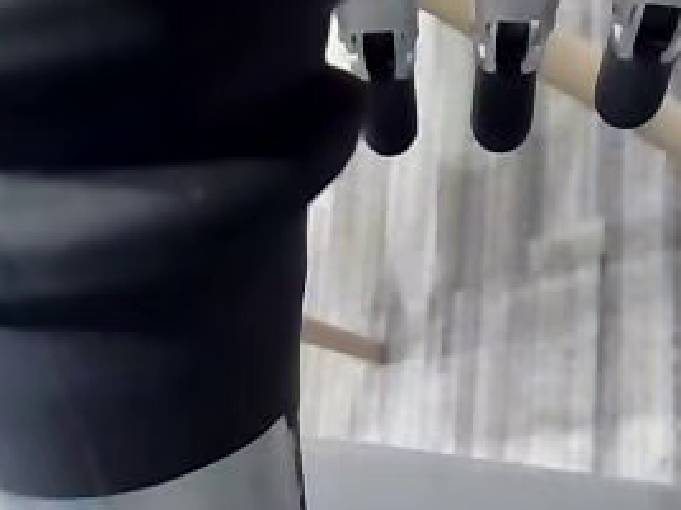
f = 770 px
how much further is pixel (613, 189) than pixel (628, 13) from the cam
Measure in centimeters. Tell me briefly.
Pixel (613, 189) is farther from the camera than pixel (628, 13) by 61 centimeters.
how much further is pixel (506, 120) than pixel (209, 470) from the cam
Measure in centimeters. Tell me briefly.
Pixel (506, 120) is farther from the camera than pixel (209, 470) by 12 centimeters.
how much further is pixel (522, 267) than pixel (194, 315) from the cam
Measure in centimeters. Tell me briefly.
Pixel (522, 267) is farther from the camera than pixel (194, 315) by 78 centimeters.
